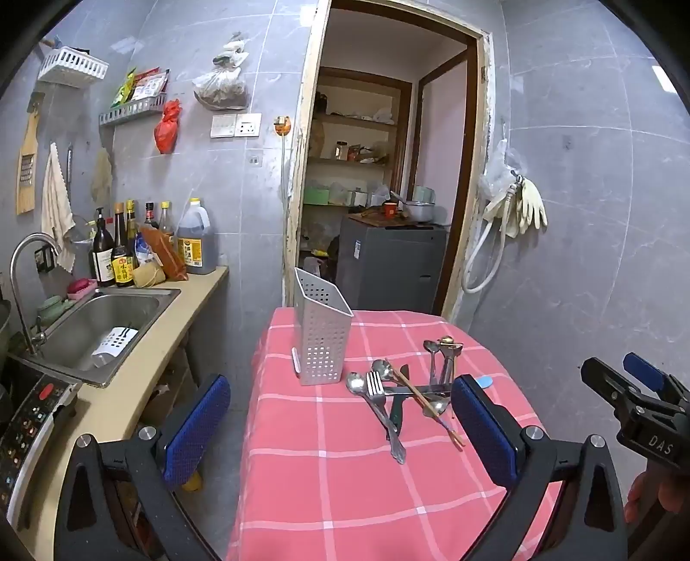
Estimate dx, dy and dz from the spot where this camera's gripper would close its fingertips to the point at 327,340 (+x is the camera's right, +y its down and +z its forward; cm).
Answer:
(-2.0, 2.5, 26.9)

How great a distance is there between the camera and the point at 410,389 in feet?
1.408

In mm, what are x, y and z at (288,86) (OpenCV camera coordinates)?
(-176, -714, 663)

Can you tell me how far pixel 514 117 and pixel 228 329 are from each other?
149.1cm

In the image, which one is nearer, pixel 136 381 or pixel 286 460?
pixel 286 460

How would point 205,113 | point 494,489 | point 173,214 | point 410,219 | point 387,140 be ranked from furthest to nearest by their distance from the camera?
point 387,140, point 410,219, point 173,214, point 205,113, point 494,489

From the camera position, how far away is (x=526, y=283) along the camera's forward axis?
80.9 cm

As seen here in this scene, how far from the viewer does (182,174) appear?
72.8 centimetres

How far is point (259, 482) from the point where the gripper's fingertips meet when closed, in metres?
0.234

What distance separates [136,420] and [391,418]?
15.69 inches

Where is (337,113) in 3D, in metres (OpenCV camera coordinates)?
(-0.026, -1.508, 1.761)

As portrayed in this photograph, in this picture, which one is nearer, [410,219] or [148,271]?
[148,271]

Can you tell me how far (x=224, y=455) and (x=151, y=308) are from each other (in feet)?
2.350

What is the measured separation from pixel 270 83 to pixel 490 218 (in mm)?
931

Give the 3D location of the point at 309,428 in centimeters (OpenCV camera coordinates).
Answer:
(-4.5, 18.0, 34.5)

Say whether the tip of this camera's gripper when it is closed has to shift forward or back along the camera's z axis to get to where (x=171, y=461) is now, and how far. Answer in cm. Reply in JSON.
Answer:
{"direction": "back", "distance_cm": 7.5}

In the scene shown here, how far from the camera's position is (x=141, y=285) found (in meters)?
0.643

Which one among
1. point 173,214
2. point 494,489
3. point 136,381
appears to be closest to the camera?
point 494,489

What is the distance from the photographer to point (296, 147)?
2.525ft

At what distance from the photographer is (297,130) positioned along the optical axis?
0.745m

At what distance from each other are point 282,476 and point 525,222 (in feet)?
3.203

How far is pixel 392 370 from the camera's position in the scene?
1.551 ft

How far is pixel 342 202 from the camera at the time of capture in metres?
2.048

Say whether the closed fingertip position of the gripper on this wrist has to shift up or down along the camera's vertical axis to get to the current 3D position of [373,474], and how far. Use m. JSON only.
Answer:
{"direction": "down", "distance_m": 0.179}

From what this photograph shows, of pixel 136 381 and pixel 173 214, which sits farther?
pixel 173 214

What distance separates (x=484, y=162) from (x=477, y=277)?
49.5 cm

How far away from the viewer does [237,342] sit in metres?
1.029
